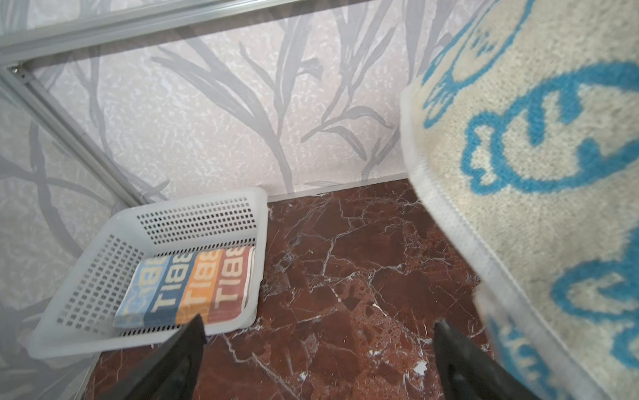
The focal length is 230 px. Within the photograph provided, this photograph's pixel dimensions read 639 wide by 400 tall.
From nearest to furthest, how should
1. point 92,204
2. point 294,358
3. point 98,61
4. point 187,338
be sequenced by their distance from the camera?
point 187,338 → point 294,358 → point 98,61 → point 92,204

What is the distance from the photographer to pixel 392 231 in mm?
501

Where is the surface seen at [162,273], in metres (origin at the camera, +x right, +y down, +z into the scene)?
(-0.328, 0.143, 0.487)

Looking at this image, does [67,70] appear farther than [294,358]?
Yes

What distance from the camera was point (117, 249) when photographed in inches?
19.27

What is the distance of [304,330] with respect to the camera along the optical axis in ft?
1.31

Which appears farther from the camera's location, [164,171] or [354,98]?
[164,171]

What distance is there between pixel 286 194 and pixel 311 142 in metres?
0.16

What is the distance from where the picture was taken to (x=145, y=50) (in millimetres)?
402

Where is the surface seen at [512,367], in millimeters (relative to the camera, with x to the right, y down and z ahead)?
(97, 78, 119)

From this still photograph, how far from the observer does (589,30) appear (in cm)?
9.0

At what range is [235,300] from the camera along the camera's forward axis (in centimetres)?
42.6

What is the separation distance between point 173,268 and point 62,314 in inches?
6.50

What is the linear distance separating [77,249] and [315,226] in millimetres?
488

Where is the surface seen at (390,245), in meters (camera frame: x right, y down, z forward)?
(0.145, 0.087, 0.481)

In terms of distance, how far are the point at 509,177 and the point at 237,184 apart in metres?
0.59

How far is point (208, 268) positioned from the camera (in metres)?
0.48

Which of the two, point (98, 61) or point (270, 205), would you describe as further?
point (270, 205)

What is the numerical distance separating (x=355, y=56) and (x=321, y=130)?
15.5 centimetres

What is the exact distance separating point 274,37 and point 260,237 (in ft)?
1.07

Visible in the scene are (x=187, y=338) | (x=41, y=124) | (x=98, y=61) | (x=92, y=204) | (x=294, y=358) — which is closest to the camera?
(x=187, y=338)

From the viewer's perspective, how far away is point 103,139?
1.633 feet

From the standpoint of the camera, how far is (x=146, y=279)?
48.1 centimetres
